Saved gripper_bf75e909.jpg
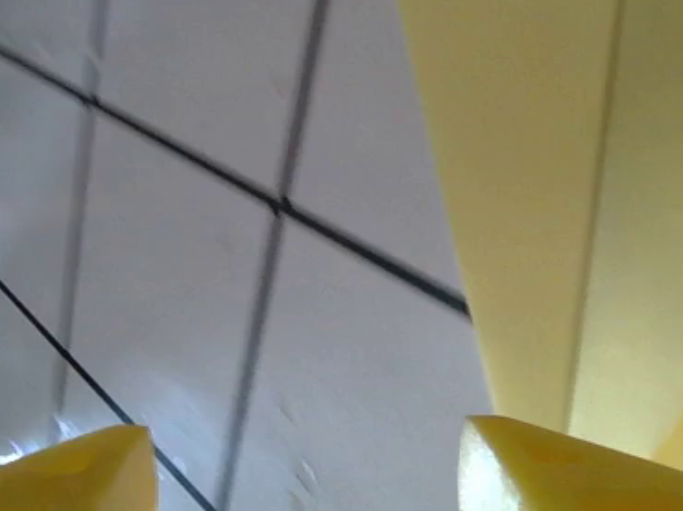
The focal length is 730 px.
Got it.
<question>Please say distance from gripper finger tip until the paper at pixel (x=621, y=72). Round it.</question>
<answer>approximately 3 inches</answer>
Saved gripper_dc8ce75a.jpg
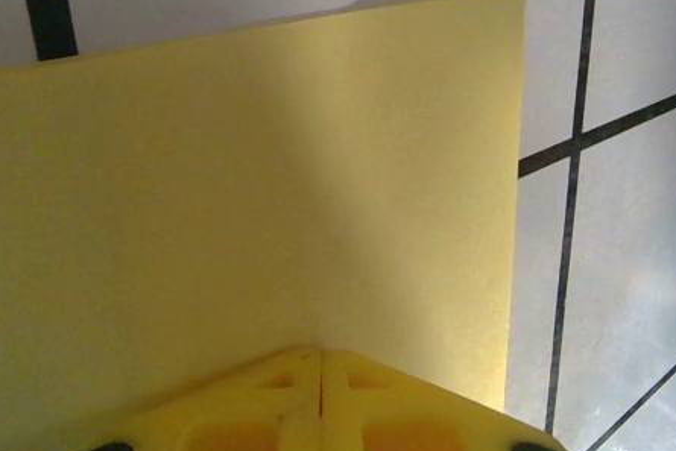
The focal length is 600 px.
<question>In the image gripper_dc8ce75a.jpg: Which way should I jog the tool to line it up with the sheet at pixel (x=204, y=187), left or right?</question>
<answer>left</answer>
